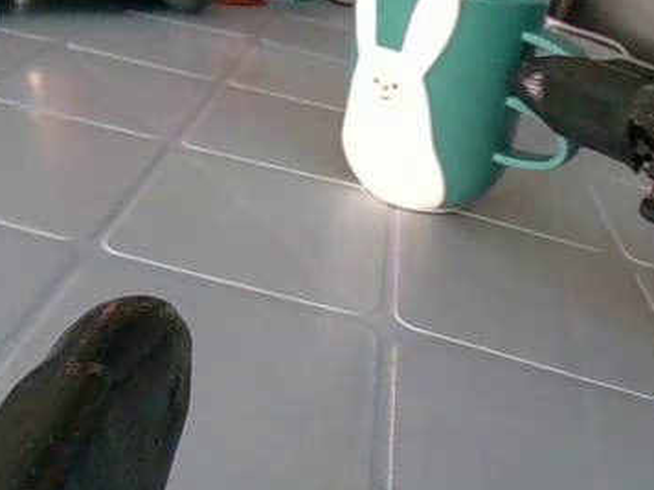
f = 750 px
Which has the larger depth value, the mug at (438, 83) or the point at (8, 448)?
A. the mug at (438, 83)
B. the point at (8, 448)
A.
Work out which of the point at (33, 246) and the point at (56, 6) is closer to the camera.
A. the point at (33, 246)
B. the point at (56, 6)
A.
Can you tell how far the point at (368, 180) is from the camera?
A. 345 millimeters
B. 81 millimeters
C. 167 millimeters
A.
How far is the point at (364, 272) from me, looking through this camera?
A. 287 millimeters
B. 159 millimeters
A.
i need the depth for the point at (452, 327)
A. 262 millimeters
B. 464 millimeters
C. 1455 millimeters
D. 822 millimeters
A.
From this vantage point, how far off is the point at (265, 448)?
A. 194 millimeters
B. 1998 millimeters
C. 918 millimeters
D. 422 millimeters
A.
